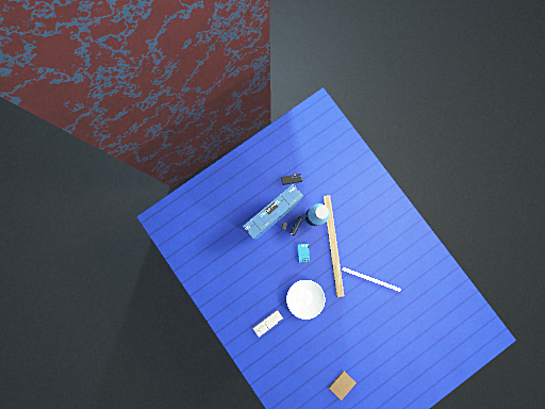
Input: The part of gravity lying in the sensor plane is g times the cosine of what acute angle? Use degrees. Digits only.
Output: 84
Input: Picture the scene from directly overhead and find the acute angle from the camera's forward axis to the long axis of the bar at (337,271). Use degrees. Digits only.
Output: 7
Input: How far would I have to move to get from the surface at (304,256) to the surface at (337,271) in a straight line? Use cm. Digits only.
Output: 9.9
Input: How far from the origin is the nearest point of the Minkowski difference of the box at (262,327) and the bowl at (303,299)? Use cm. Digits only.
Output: 3.6
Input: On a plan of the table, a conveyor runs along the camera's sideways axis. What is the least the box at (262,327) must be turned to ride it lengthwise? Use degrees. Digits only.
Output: 36
